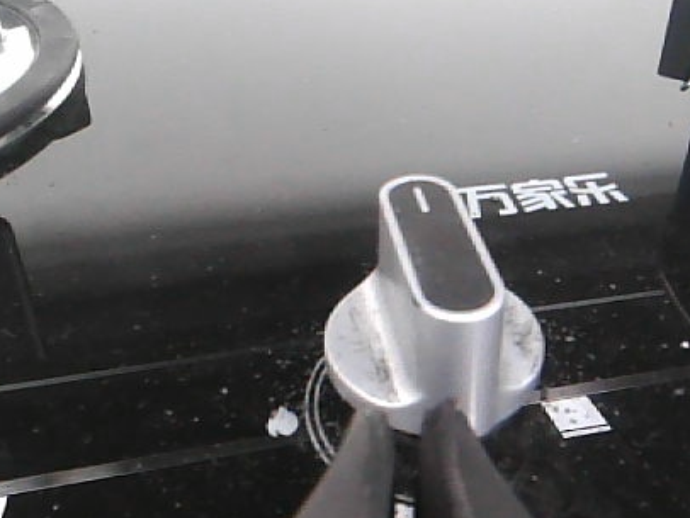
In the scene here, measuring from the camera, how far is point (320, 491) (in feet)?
0.28

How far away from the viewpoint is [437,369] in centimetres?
13.6

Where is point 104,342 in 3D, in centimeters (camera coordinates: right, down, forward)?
(-5.3, 1.8, 19.2)

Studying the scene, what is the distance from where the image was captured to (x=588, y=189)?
240mm

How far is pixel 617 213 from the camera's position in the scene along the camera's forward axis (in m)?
0.23

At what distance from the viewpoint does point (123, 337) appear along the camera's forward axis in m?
0.19

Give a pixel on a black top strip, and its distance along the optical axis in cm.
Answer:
(434, 296), 13.5 cm

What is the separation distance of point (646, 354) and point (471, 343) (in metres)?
0.07

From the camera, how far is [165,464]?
0.16 meters

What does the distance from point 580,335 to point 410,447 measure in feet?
0.20

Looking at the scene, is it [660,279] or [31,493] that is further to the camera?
[660,279]

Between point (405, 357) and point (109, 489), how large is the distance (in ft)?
0.20

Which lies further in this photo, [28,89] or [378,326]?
[28,89]

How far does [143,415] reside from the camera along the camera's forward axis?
0.567 ft

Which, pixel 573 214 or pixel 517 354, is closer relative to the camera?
pixel 517 354

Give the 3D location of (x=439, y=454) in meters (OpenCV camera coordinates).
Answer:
(0.010, 0.021, 0.090)

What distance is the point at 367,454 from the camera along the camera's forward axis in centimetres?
9.1
